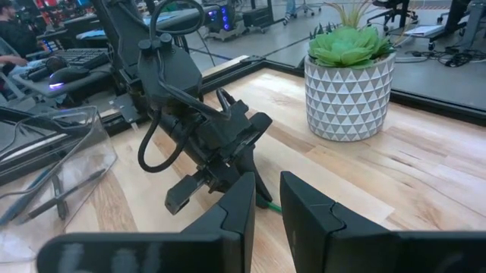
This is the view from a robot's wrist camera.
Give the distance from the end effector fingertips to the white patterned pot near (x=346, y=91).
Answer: 0.292 m.
